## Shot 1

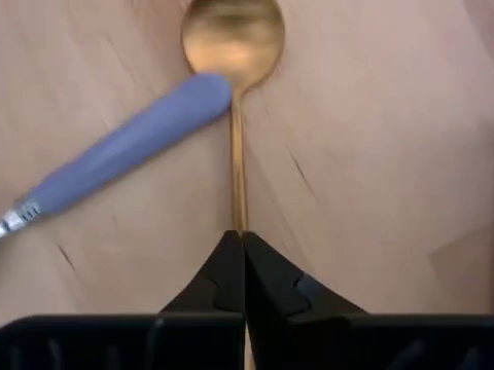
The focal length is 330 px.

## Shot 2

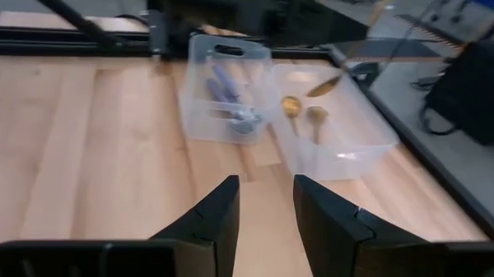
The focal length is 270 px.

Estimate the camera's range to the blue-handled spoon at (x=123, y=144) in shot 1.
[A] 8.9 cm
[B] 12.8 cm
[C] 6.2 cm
[B] 12.8 cm
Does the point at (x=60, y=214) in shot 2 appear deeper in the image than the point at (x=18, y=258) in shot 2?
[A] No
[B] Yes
[B] Yes
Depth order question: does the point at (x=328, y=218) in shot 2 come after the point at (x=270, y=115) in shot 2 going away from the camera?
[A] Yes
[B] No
[B] No
